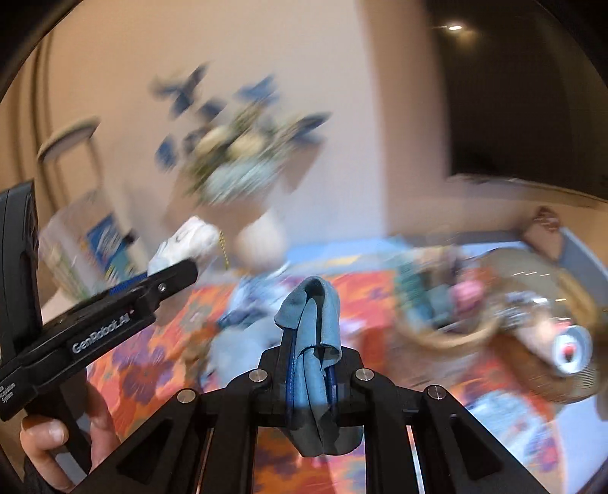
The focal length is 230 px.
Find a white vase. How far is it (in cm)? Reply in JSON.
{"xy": [260, 246], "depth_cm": 39.6}
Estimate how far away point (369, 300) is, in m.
0.341
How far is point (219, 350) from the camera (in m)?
0.247
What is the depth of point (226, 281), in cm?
45.4
